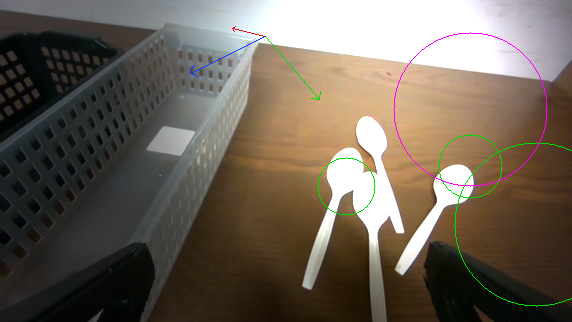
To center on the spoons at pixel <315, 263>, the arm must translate right.
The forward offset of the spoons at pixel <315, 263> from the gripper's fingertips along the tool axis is 5 inches.
